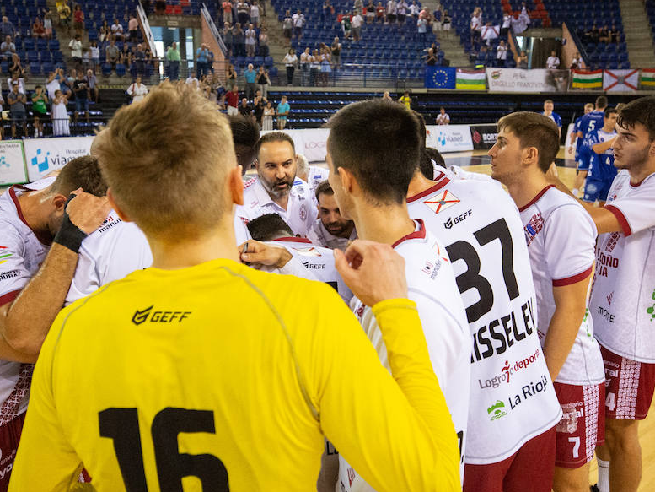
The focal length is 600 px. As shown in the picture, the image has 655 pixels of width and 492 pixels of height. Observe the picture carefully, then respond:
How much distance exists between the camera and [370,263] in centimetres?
126

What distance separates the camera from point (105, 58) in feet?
67.1

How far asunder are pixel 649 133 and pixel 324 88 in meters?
21.2

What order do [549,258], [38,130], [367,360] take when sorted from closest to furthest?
[367,360] < [549,258] < [38,130]

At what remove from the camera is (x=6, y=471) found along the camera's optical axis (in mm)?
2405

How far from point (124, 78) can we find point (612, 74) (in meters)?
18.8

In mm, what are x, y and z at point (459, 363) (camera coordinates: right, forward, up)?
(361, 1657, -324)

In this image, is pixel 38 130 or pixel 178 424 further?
pixel 38 130

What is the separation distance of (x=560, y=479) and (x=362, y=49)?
84.7 feet

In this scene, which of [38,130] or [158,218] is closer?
[158,218]

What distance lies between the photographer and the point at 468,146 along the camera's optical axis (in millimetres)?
22958

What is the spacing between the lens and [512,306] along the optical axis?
2158 millimetres

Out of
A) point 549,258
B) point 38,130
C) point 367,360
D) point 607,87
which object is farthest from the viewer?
point 607,87

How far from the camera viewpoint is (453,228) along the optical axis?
6.81 feet

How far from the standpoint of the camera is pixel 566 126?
2561 cm

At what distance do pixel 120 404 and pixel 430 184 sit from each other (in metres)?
1.41

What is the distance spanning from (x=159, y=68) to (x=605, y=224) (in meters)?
19.8

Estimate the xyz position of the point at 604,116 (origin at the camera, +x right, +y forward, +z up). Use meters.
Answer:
(4.52, 10.04, 2.09)

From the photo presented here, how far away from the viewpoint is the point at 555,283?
2.57 m

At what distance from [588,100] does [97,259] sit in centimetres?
2683

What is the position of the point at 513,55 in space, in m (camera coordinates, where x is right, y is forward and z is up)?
(8.55, 28.39, 8.71)

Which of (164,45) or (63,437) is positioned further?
(164,45)

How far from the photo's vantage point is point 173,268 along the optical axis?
1190 mm
